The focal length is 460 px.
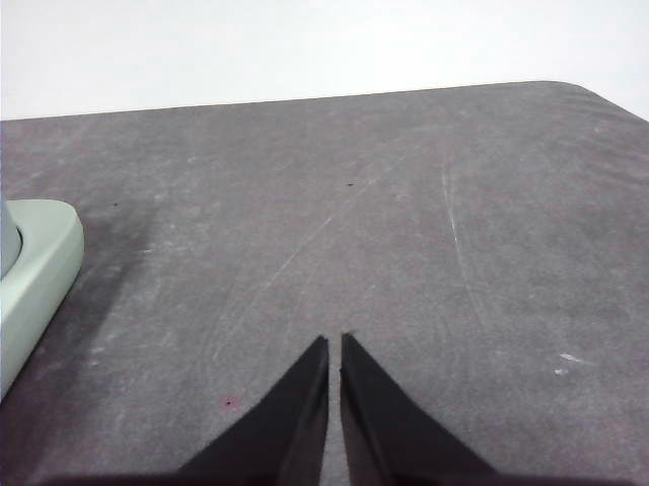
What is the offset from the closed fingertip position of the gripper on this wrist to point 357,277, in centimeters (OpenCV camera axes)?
(1.7, -0.3, 21.3)

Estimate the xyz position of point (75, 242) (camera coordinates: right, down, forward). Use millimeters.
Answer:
(-173, 1, 310)

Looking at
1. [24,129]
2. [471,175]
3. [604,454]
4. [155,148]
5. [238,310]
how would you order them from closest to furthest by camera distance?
[604,454] → [238,310] → [471,175] → [155,148] → [24,129]

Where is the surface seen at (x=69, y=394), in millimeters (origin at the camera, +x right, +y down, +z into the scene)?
(-148, 86, 259)

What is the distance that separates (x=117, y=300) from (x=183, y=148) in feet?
0.906

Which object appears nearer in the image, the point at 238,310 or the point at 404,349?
the point at 404,349

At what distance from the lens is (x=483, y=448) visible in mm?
223

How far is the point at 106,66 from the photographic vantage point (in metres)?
0.650

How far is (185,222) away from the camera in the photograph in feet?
1.344

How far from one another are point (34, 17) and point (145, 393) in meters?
0.598

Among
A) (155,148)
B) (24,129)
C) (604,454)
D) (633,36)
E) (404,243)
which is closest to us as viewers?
(604,454)

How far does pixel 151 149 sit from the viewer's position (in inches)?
21.75

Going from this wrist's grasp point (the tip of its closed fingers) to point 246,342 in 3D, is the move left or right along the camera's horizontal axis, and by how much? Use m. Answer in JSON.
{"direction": "left", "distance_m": 0.055}

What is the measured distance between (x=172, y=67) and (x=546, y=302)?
0.588 metres

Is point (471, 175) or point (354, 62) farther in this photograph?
point (354, 62)

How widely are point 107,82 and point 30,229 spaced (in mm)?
443

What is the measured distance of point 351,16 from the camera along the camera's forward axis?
0.642 meters

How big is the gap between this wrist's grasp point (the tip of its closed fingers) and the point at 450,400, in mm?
149

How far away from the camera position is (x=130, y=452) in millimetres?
228

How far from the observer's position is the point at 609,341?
27.7cm

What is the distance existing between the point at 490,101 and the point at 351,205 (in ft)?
1.161

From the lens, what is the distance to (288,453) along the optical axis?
7.1 cm

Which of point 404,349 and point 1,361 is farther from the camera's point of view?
point 404,349

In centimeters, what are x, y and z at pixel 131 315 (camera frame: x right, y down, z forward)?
(-13.6, 5.0, 31.1)

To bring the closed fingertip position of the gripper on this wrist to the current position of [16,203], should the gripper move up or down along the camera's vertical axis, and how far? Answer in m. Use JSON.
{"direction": "up", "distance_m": 0.057}

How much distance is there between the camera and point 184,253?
36.9 cm

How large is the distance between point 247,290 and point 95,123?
1.499 feet
